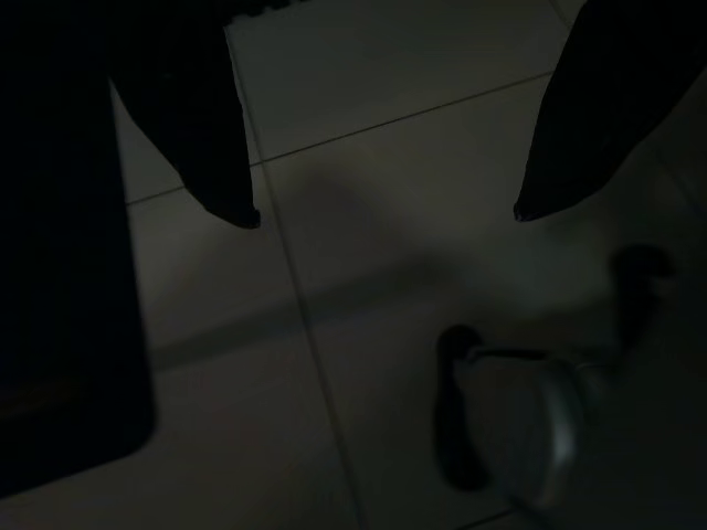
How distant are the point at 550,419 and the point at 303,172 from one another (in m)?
0.51

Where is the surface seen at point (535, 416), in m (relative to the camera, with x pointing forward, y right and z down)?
(0.215, 0.089, 0.071)

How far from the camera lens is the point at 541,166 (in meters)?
0.09

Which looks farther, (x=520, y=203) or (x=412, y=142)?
(x=412, y=142)

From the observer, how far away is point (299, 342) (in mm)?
573

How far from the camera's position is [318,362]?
0.56m

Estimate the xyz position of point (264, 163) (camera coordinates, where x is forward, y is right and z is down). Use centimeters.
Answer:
(65.2, -13.2, -16.2)

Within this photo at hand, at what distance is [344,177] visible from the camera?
63.1 centimetres

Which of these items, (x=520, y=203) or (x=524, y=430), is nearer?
(x=520, y=203)

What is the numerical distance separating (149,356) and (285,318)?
192 millimetres

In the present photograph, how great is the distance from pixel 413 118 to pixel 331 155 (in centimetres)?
13.2

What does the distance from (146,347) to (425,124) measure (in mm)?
503

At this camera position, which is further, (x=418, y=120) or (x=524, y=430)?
(x=418, y=120)

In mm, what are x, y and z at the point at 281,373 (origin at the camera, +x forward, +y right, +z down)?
(565, -93, 129)

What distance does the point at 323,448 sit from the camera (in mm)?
537

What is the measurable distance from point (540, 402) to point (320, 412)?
378mm

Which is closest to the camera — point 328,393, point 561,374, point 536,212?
point 536,212

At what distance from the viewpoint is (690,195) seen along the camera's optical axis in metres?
0.60

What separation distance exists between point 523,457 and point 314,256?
420 mm

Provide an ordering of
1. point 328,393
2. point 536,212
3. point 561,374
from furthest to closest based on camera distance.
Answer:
point 328,393
point 561,374
point 536,212

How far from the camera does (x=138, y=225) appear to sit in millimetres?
644

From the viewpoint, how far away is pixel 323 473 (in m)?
0.53

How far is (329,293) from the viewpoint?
58.7 cm
